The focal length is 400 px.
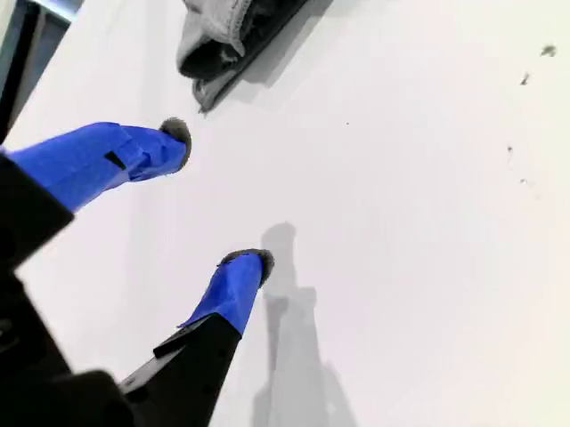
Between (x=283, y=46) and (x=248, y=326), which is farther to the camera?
(x=283, y=46)

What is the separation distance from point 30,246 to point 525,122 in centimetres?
11.8

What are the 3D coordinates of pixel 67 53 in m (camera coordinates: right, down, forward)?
(-0.368, -0.266, 0.673)

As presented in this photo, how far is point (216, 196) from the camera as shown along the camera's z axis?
205 millimetres

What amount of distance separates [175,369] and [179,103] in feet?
0.75

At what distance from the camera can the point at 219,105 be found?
23.2 cm

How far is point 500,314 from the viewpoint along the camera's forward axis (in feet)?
0.32

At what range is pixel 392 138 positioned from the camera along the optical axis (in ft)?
0.45

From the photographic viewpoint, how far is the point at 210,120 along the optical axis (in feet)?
0.77

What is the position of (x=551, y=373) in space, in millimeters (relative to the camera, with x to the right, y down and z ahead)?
(58, 35, 88)

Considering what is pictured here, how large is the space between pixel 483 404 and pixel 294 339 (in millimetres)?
64

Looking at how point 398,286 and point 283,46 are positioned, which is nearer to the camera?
point 398,286

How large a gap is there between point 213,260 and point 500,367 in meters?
0.13

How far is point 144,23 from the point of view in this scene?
0.40m

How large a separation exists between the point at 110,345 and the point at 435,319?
19.9 cm

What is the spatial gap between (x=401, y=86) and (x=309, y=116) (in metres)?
0.04

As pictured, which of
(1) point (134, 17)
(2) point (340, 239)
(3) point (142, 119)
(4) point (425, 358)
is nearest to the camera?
(4) point (425, 358)

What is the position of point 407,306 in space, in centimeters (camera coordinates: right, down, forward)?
(3.4, 2.7, 11.6)

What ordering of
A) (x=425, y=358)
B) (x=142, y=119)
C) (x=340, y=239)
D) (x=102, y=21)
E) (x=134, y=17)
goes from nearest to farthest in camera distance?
1. (x=425, y=358)
2. (x=340, y=239)
3. (x=142, y=119)
4. (x=134, y=17)
5. (x=102, y=21)

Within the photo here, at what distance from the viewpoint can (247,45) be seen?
213 mm

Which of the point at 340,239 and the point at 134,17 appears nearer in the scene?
the point at 340,239

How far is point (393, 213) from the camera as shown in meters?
0.13

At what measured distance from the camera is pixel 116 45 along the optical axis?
1.502 feet
